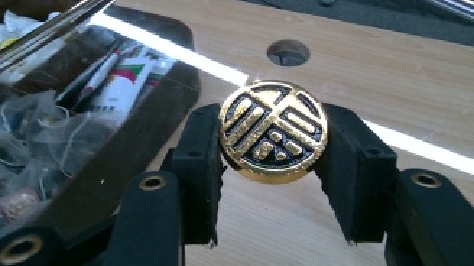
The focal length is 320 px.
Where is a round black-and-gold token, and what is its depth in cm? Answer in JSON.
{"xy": [273, 123], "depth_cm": 9.2}
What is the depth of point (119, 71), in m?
0.289
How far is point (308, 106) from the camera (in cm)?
9.4
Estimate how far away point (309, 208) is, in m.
0.242
